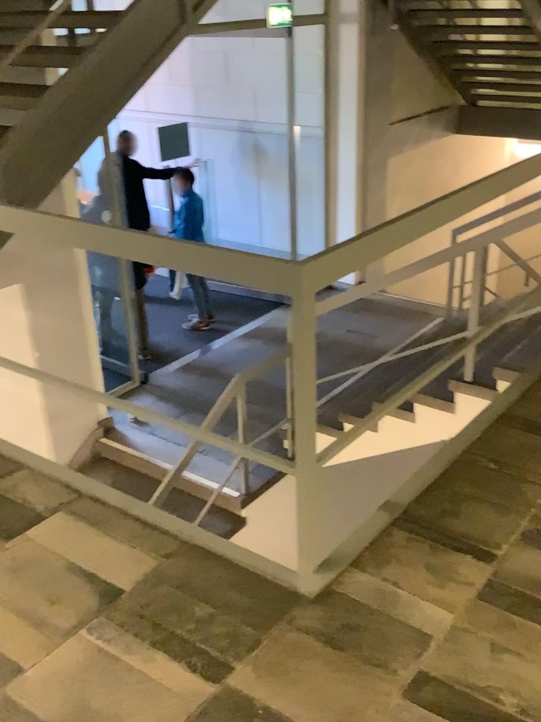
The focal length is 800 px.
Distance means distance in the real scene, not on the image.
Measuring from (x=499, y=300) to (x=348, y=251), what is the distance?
121 centimetres

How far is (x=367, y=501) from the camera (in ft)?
7.98

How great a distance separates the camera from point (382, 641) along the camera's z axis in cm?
197

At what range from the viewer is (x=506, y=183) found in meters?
2.69

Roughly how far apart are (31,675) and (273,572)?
2.17ft

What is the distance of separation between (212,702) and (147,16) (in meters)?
3.41

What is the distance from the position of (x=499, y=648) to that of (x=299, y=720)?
53 centimetres

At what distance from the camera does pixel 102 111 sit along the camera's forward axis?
12.7 feet

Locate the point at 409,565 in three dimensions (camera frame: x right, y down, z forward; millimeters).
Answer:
(384, 567, 2228)

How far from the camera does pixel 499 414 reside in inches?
116

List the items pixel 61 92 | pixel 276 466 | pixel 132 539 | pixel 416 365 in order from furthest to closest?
pixel 61 92 > pixel 416 365 > pixel 132 539 > pixel 276 466

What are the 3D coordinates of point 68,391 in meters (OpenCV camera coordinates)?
(-0.67, 0.10, 2.67)

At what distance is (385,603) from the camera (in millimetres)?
2095

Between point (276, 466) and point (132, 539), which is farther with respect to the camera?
point (132, 539)

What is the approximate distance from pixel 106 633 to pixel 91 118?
8.55ft

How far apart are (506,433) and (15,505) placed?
1.68 m

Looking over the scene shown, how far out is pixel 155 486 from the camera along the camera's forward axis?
2.48m

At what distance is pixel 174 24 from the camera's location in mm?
4154

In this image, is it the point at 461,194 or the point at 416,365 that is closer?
the point at 461,194

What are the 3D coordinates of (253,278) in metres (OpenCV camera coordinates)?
(-0.04, -0.20, 1.96)

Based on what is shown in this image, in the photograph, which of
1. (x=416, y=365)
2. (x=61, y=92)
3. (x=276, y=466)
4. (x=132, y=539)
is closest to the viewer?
(x=276, y=466)

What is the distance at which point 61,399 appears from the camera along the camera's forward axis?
267 cm
